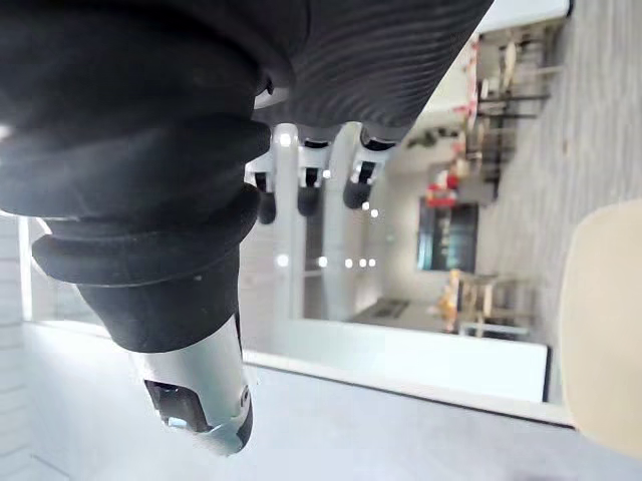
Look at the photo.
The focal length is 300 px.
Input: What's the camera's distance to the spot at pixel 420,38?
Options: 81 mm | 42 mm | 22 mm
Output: 81 mm
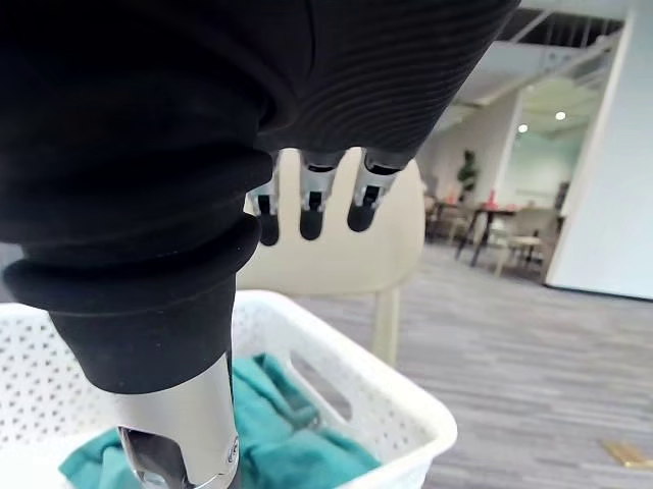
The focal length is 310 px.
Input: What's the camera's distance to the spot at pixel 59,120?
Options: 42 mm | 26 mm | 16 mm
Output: 42 mm
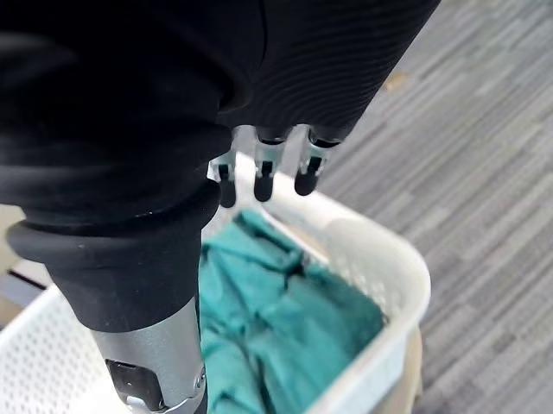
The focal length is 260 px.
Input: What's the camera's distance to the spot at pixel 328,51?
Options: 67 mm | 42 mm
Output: 67 mm
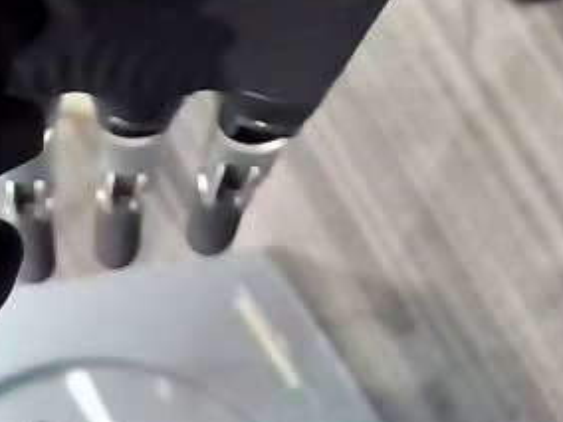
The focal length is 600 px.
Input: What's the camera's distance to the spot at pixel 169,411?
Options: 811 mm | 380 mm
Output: 380 mm
